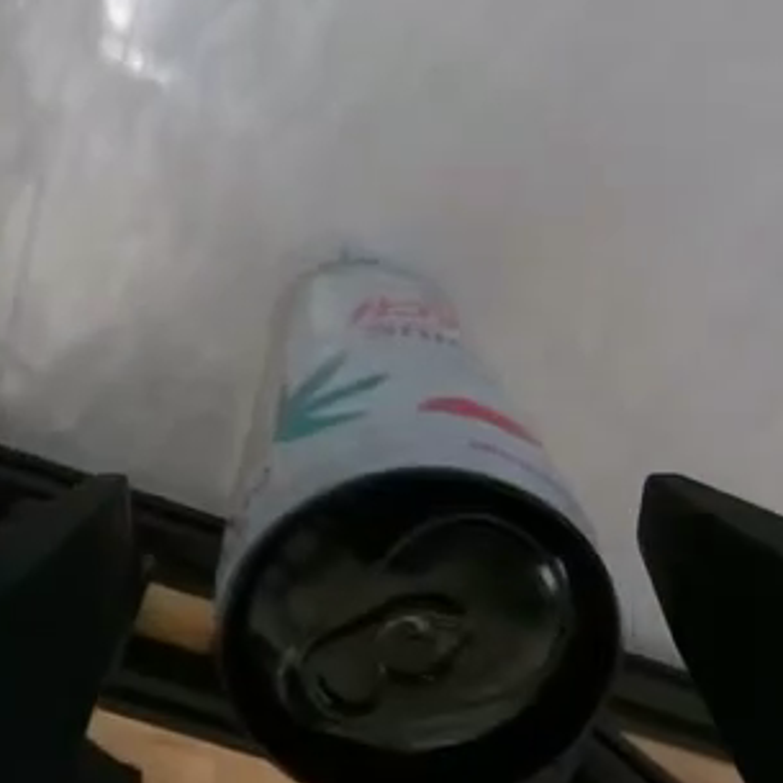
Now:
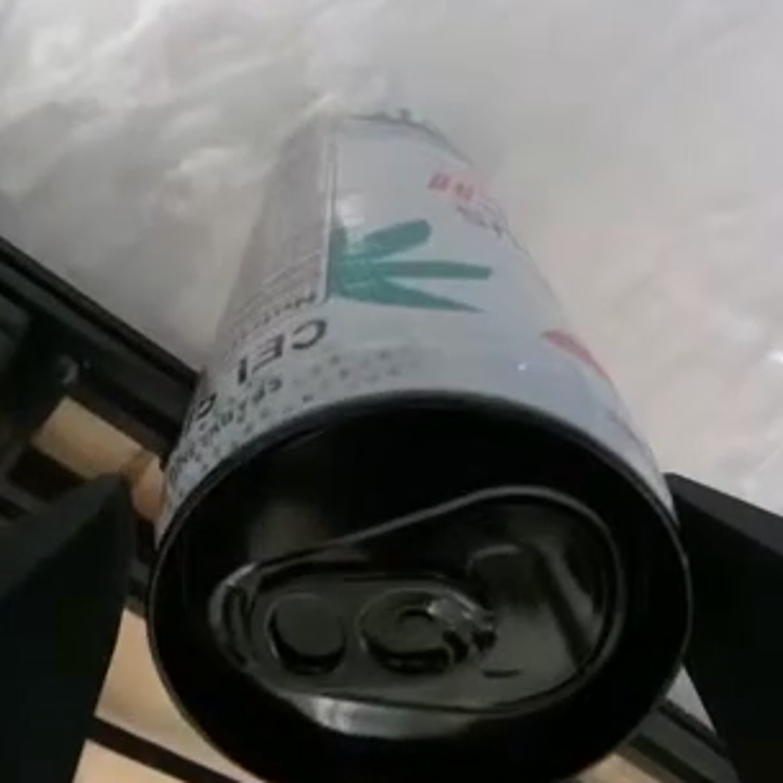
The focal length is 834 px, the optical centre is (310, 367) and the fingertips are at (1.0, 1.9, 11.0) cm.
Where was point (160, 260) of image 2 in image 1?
[196, 447]
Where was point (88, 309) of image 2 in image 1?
[152, 504]
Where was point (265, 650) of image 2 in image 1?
[324, 707]
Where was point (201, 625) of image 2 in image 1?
[275, 706]
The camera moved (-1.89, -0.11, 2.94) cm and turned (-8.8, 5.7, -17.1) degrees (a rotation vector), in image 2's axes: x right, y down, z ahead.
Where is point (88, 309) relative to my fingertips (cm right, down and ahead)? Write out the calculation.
Same point in image 1: (152, 504)
Lens distortion: small
Corrected for the turn = (152, 504) rotated by (8.8, -5.7, 17.1) degrees = (52, 313)
Shift in x = 52 - 88 = -36 px
Pixels from centre = 52 - 310 = -258 px
Depth = (focal length * move right - pixels from centre * move ahead) / shift = (834 * (-1.89) - (-258) * 2.94) / (-36) = (-1576.26 - (-758.52)) / (-36) = -817.74 / (-36) = 22.7 cm
Right of the camera = (x - centre x) * depth / focal length = (88 - 310) * 22.7 / 834 = -6.0 cm
Down from the camera = (y - centre y) * depth / focal length = (309 - 367) * 22.7 / 834 = -1.6 cm
Offset = (right, down, depth) - fingertips = (-6.0, -1.6, 22.7) - (1.0, 1.9, 11.0) = (-7.0, -3.5, 11.7) cm
Would closing now pinch that exact spot? no
